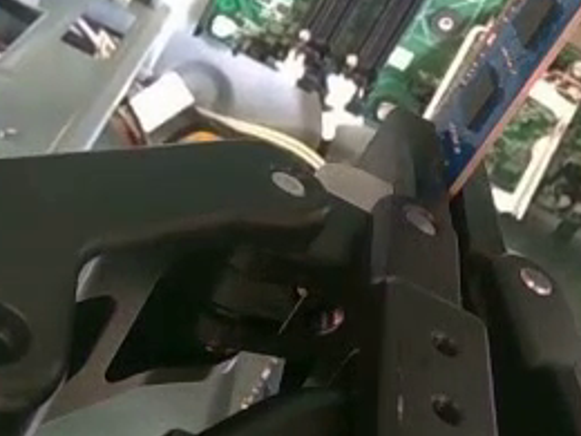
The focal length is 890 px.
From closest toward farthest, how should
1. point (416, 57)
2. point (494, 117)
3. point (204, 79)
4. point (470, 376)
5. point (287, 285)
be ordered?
point (470, 376) → point (287, 285) → point (494, 117) → point (416, 57) → point (204, 79)

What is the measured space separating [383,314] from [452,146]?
5.9 centimetres

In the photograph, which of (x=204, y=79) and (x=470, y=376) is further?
(x=204, y=79)

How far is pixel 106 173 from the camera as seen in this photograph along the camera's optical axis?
0.097 metres

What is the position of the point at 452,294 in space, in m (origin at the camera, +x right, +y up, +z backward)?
(0.019, -0.009, -0.103)

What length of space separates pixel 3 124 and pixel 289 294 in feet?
0.508

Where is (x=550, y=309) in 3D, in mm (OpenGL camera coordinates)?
(33, -12, -110)

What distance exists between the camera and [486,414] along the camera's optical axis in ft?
0.271

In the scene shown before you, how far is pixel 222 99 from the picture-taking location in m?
0.368

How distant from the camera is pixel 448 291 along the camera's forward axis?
10.2 cm

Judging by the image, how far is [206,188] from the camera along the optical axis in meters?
0.102

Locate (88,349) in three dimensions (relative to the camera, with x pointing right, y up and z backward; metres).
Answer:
(-0.020, -0.013, -0.094)

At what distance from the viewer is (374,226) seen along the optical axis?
4.40 inches

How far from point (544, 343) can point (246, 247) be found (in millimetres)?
37

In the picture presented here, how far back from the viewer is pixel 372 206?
0.390 feet

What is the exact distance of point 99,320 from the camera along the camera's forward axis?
0.093 meters

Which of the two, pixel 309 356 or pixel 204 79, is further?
pixel 204 79

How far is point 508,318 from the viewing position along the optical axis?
0.106 metres

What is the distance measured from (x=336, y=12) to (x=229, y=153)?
22.9cm

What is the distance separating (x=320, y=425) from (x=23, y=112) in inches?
7.44

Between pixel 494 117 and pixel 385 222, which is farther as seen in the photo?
pixel 494 117

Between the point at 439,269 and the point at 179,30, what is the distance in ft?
0.872

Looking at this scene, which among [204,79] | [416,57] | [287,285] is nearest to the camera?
[287,285]
